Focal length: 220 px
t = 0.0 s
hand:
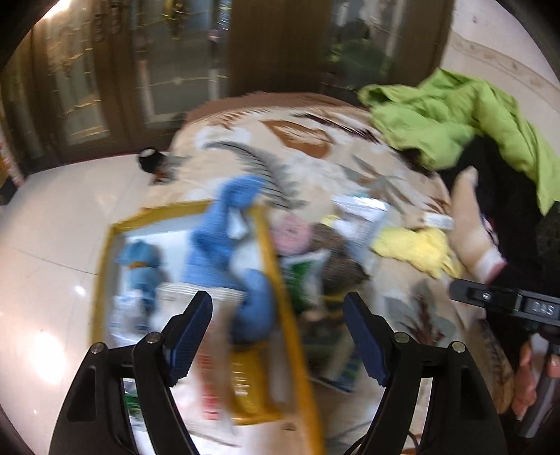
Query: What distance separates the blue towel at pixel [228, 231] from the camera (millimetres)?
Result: About 204 millimeters
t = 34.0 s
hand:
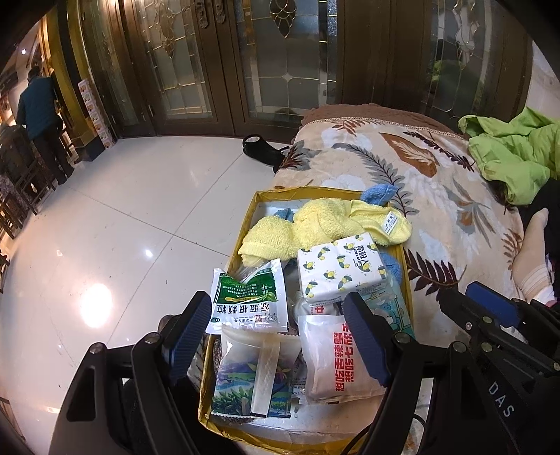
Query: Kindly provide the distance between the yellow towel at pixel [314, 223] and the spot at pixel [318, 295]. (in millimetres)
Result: About 72 millimeters
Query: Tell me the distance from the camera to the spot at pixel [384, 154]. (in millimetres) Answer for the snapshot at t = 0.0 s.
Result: About 417 millimeters
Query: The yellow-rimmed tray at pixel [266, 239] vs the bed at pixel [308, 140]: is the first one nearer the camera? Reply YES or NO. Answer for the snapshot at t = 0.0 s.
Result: YES
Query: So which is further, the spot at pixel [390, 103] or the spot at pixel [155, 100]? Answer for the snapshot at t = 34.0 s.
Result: The spot at pixel [155, 100]
